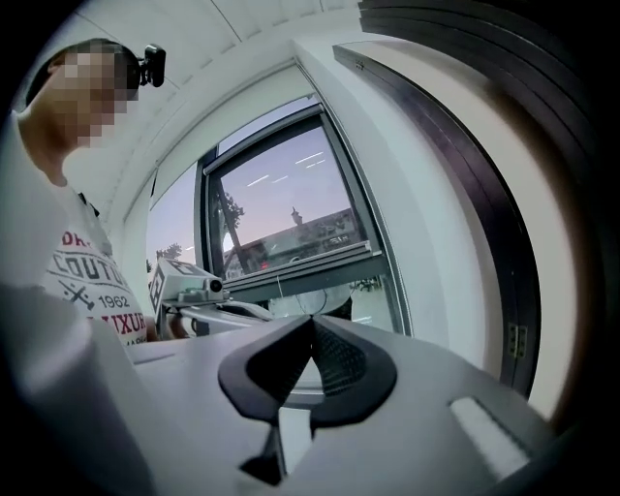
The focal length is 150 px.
**Range to the point at [400, 161] (centimetres)?**
About 24.4 centimeters.

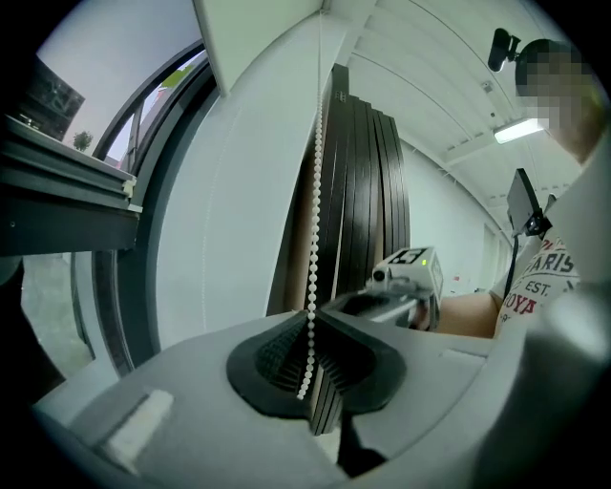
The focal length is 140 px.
**Range to the point at [184, 281] (centimetres)?**
About 22.9 centimeters.

